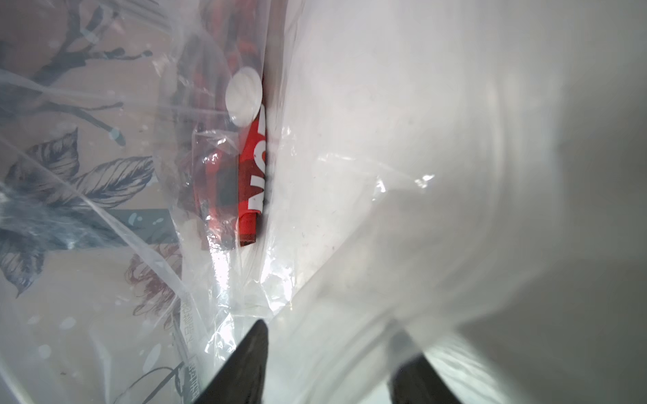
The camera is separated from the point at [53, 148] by 47.4 cm.
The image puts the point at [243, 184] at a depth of 21.3 cm.
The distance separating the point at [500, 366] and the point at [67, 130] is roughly 76.2 cm.
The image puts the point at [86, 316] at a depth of 51.3 cm.
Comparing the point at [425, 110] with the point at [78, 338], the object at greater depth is the point at [78, 338].
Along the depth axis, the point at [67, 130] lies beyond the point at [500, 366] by 39.9 cm.
